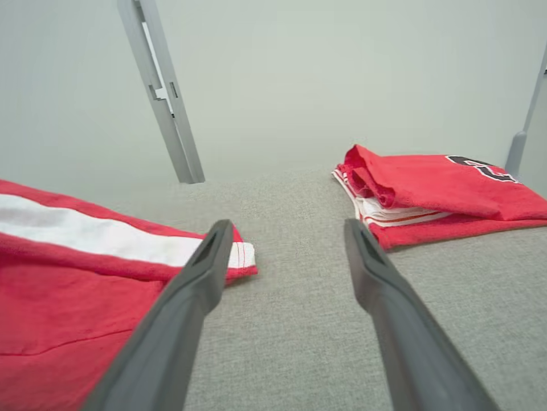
- What's the camera's distance to the point at (498,120)? Give it in centimeters. Just the number.
= 77.5
- What's the distance to the point at (69,87) from the camera position? Give it in centimeters. Just the number.
= 67.0
- The point at (139,105) is further than the point at (265,216) by how much? Give it in centimeters. Just the number.
= 35.2
- Which lies at the greater depth: the point at (145,159) or the point at (260,350)?
= point at (145,159)
- Taking depth into account, what's the distance between the point at (260,350) and the point at (24,73)? Give it in centimeters. Just the number.
= 84.0
- Can you tell how far the point at (24,73) is from the camera? Give it in centimeters. Just the number.
= 64.8
